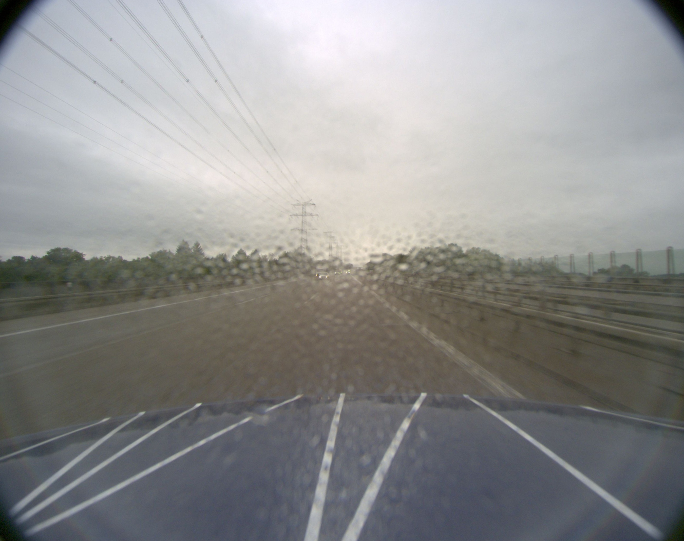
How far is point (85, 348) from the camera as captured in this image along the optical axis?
19.2 feet

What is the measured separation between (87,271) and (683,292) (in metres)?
113

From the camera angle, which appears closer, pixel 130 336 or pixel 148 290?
pixel 130 336

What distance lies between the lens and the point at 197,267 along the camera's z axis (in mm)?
62627

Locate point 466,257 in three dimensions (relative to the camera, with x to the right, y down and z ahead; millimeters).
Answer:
(36367, -4462, 70989)

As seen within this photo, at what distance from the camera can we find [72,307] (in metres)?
12.8

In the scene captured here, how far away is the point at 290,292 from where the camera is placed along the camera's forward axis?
65.8 feet

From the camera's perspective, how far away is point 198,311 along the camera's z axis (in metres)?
11.3

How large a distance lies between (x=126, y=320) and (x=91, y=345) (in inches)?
158

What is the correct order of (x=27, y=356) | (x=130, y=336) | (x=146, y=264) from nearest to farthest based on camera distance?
(x=27, y=356) < (x=130, y=336) < (x=146, y=264)

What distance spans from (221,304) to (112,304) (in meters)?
6.89

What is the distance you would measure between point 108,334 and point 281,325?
16.8ft

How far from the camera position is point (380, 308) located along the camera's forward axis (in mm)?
10578

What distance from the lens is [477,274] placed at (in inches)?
1807

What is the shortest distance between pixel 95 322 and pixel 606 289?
35.9 metres

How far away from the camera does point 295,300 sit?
14.5 m

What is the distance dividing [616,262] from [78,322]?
126 feet

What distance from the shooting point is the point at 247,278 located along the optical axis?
1485 inches

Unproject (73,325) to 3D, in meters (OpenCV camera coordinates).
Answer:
(-9.80, 1.89, 8.73)

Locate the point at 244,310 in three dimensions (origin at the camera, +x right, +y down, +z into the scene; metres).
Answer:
(-4.54, 1.72, 11.06)

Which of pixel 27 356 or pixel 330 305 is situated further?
pixel 330 305

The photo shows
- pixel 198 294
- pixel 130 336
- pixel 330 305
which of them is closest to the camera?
pixel 130 336

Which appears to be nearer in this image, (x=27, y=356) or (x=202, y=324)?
(x=27, y=356)
